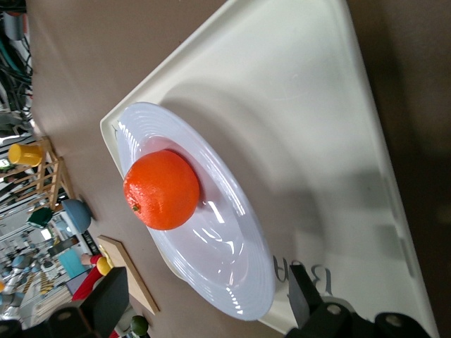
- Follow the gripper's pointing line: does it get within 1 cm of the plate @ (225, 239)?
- No
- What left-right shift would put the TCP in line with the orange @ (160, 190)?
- Left 4 cm
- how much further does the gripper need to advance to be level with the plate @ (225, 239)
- 11 cm
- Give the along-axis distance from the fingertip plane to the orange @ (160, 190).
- 7 cm
